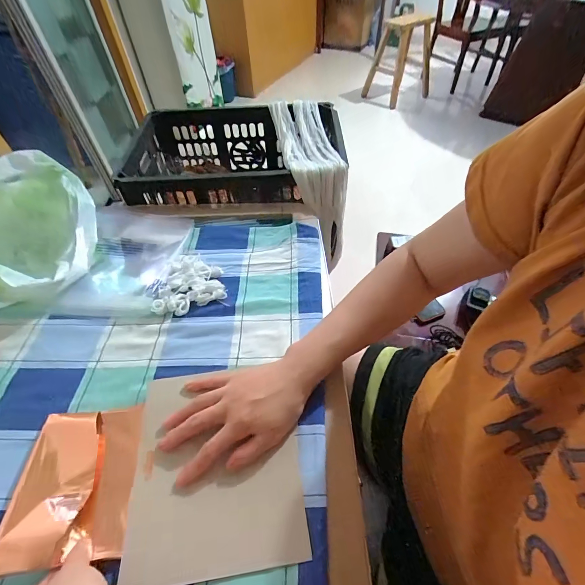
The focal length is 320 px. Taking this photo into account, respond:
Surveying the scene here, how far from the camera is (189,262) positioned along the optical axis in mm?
486

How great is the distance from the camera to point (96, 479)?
0.309m

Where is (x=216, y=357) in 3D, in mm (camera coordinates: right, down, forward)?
(-96, 82, 404)

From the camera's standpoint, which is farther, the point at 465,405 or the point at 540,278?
the point at 465,405

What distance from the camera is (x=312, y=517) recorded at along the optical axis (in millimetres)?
294

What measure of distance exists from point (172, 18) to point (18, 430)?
7.818ft

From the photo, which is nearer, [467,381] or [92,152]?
[467,381]

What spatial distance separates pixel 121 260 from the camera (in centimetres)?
53.8

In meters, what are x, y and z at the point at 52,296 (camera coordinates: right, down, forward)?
(-0.340, 0.006, 0.453)

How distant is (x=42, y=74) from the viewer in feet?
5.034

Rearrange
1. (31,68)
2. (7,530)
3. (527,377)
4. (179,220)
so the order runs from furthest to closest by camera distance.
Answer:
(31,68) → (179,220) → (7,530) → (527,377)

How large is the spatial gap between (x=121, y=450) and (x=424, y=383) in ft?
1.278

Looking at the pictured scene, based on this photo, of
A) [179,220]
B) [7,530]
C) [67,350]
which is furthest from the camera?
[179,220]

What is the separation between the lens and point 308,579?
0.878 feet

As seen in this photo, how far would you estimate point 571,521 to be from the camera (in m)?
0.191

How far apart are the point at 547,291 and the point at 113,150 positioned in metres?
2.713

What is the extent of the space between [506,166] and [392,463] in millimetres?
427

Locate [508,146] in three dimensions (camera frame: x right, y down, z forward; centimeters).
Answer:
(18.0, -12.2, 26.7)

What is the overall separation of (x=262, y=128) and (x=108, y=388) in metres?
0.679

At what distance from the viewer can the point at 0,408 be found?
371 mm

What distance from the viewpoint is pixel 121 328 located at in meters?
0.434

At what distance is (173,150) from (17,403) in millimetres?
680

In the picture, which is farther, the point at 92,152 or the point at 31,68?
the point at 92,152
